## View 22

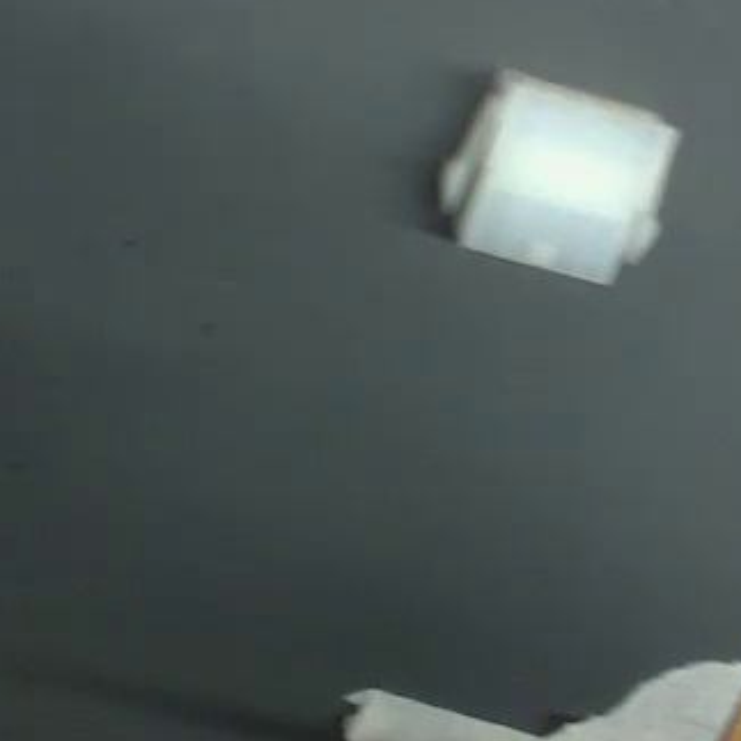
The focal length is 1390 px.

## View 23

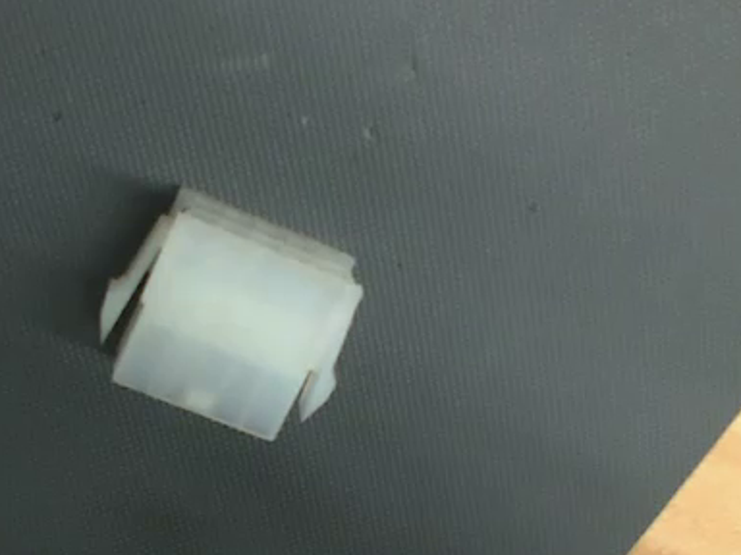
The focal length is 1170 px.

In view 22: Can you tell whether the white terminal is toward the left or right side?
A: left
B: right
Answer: B
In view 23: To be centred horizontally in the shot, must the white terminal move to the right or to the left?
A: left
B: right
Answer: B
